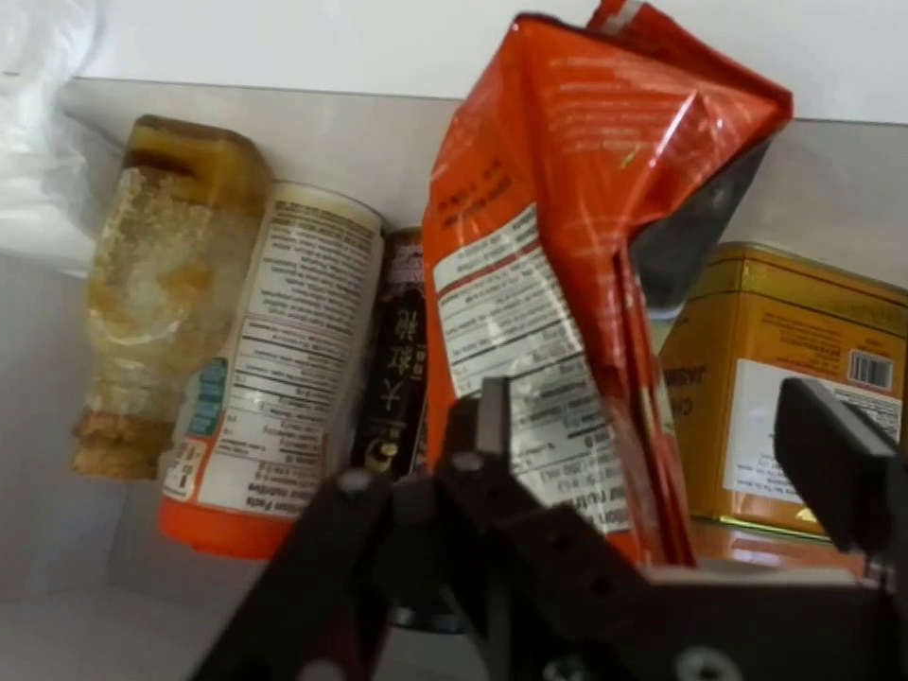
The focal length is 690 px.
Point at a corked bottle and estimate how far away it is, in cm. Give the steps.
Location: (165, 285)
Edges: (108, 477), (210, 127)
Size in the image = √((210 − 108)² + (477 − 127)²) = 365 px
Actual size ≈ 12.1 cm
Distance from the camera = focal length × actual size / size in the image = 690 × 12.1 / 365 = 22.9 cm
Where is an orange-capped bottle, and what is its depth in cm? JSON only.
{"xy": [288, 351], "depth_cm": 27.0}
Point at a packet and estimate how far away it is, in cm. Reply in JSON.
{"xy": [515, 275], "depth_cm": 16.3}
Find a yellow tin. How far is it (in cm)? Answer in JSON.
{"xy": [699, 416], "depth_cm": 23.4}
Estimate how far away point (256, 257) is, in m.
0.270
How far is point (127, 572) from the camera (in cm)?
38.7
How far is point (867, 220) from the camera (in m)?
0.217
